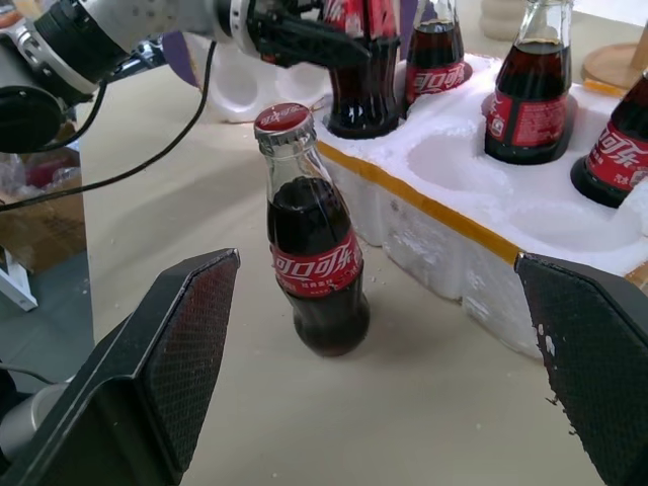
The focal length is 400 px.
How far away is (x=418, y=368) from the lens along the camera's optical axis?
27.8cm

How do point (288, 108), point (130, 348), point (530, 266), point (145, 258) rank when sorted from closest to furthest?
point (130, 348), point (530, 266), point (288, 108), point (145, 258)

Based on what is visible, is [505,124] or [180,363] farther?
[505,124]

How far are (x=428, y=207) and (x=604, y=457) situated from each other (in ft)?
0.614

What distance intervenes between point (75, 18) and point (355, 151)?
0.222 meters

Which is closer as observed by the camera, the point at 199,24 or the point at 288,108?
the point at 288,108

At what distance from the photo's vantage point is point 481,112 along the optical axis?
29.6 cm

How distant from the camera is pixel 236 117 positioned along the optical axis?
527mm

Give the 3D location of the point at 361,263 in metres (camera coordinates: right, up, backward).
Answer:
(0.027, -0.014, -0.254)

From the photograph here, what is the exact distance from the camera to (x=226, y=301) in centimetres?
9.2

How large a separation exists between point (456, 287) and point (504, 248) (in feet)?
0.220

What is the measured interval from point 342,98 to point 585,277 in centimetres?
25.4

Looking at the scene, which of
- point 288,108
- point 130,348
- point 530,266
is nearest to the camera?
point 130,348

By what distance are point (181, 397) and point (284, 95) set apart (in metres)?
0.485

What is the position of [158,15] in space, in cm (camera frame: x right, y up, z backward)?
(-11.9, 16.8, -29.4)

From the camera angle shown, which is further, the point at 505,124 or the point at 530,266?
the point at 505,124

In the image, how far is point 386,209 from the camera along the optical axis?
290mm

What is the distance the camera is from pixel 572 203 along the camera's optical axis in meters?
0.255

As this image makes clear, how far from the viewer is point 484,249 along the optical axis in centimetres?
22.4

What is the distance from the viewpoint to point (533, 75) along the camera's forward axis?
0.252m

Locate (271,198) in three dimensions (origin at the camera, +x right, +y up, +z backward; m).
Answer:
(-0.025, 0.023, -0.212)

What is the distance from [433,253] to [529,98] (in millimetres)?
119

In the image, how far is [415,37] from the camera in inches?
12.74
